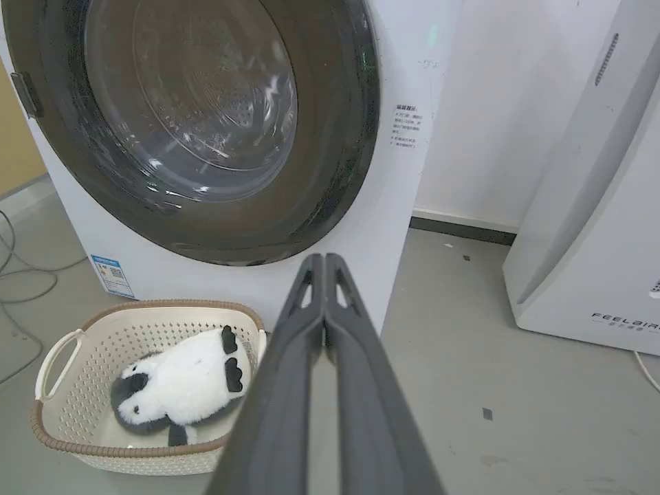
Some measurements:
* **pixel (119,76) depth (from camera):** 45.6 cm.
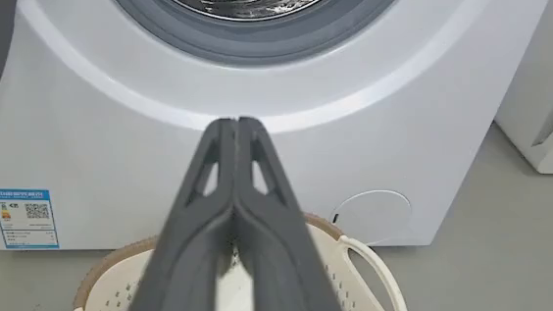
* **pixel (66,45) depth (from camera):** 46.0 cm.
